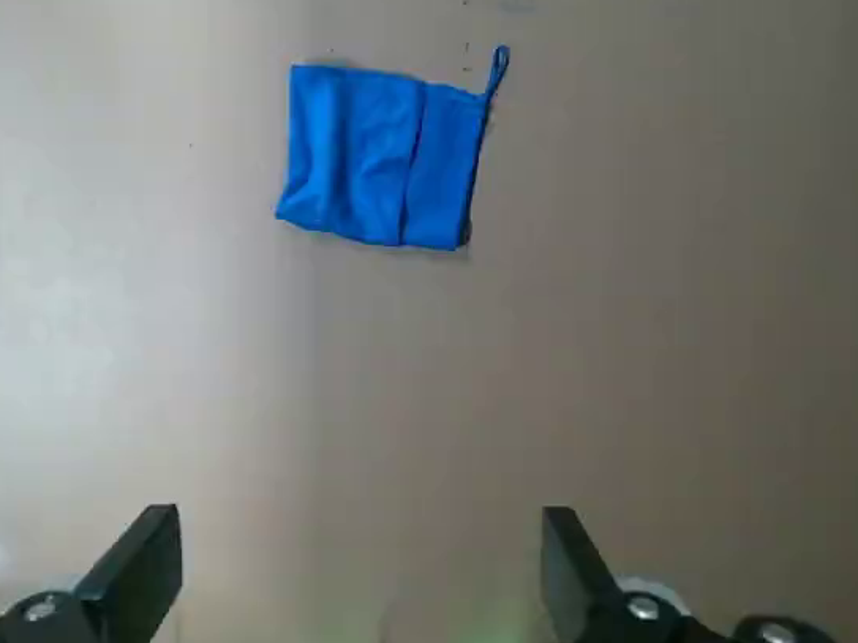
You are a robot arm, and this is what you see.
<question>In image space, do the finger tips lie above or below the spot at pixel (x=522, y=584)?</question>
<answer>Above</answer>
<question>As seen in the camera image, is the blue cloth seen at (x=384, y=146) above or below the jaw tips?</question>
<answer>Above</answer>
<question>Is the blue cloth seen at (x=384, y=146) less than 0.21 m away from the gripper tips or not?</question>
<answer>No</answer>
